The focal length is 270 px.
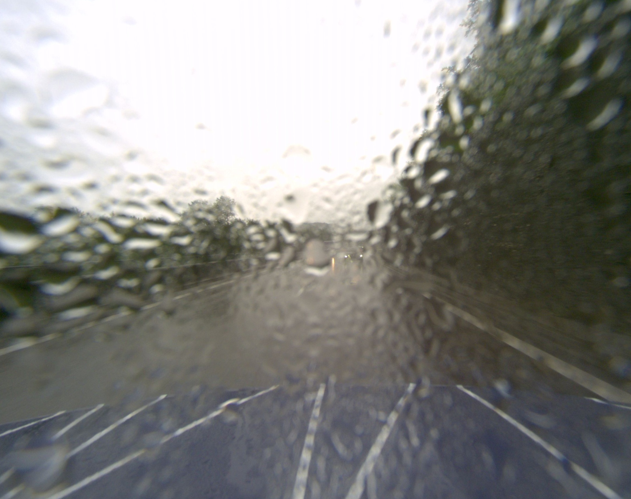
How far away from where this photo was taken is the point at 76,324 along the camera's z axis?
6.37 m

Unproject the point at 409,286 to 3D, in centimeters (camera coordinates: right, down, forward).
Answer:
(371, 145, 1036)

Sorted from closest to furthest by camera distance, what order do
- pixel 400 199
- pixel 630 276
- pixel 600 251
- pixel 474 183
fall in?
1. pixel 630 276
2. pixel 600 251
3. pixel 474 183
4. pixel 400 199

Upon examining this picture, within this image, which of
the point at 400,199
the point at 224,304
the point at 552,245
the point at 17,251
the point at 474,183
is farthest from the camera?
the point at 400,199

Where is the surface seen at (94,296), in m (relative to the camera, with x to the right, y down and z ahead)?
(-6.26, 1.34, 7.73)

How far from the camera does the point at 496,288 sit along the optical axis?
6759 millimetres

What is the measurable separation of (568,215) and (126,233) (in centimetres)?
2162

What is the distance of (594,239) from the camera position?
441 centimetres

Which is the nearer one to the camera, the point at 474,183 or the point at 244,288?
the point at 474,183

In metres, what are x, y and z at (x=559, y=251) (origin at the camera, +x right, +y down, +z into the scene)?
(4.83, 0.03, 5.11)

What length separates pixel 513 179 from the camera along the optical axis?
7.25 meters

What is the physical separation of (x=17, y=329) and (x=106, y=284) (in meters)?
2.62

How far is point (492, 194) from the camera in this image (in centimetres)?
813

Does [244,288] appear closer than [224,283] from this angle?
Yes

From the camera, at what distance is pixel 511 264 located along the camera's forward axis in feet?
21.3

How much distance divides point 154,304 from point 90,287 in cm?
164

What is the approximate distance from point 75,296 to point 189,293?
371 centimetres

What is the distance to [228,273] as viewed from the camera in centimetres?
1642

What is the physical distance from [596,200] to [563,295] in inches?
69.0

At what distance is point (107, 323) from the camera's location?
643 centimetres

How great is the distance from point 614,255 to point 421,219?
474 inches

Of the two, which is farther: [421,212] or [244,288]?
[421,212]

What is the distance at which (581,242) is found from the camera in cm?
467
